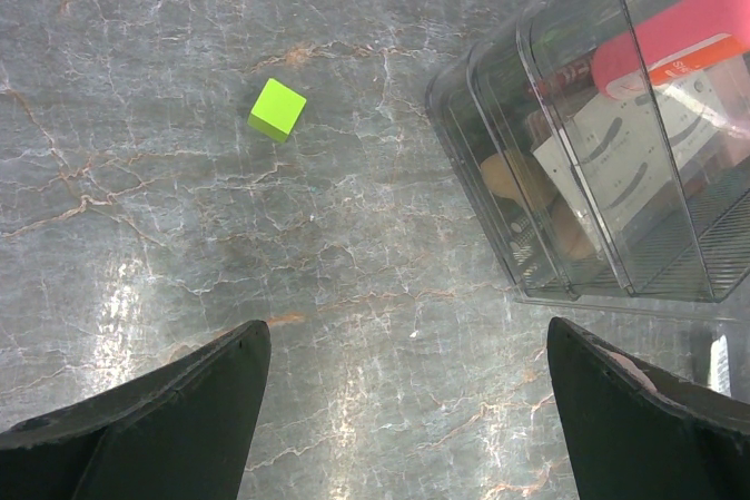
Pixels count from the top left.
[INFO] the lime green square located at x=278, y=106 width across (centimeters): 2
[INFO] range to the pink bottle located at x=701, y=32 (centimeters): 21
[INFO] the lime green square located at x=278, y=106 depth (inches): 11
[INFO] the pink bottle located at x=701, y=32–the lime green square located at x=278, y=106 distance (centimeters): 22
